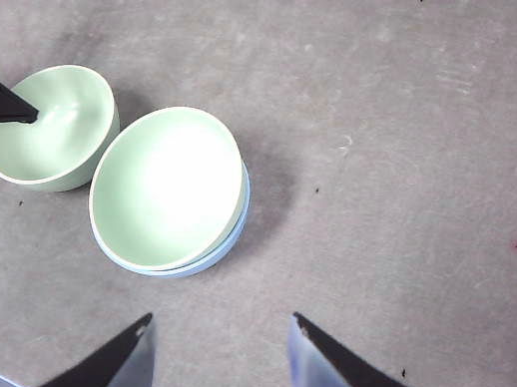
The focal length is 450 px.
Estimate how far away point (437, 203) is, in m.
0.373
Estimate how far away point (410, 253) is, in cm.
36.2
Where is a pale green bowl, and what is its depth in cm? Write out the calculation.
Position in the image: (52, 154)
Edges: (20, 184), (88, 68)
Apparent span = √((88 − 20)² + (184 − 68)²) = 134 px
Physical span ≈ 13.1 cm
Depth = focal length × physical span / apparent span = 450 × 13.1 / 134 = 44.0 cm
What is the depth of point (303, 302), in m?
0.366
